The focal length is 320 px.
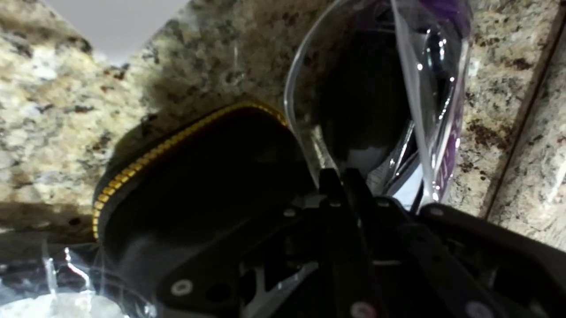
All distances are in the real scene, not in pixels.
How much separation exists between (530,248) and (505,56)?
6.92 inches

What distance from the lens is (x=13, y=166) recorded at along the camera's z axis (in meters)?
0.138

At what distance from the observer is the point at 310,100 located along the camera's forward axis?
0.697 feet

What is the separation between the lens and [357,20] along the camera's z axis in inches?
7.78

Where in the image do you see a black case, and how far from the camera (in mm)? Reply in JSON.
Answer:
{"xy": [208, 168], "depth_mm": 147}

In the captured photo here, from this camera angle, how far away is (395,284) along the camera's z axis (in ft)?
0.288

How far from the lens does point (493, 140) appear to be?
0.241 m

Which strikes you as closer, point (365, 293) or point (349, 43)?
point (365, 293)

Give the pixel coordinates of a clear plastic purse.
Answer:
(431, 93)

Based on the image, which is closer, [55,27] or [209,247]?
[209,247]

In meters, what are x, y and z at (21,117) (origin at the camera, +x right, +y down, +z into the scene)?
(-0.108, -0.017, 0.133)

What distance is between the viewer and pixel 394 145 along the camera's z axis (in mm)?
189

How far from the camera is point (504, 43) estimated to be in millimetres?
222

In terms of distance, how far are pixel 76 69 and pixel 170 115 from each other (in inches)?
1.75

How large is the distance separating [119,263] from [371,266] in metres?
0.106

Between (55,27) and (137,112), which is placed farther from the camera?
(137,112)

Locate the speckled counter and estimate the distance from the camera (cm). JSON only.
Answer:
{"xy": [58, 141], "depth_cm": 14.3}

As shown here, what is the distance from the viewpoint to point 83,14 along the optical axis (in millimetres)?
94

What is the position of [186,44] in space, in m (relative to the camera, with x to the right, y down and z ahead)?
(-0.048, -0.056, 0.157)
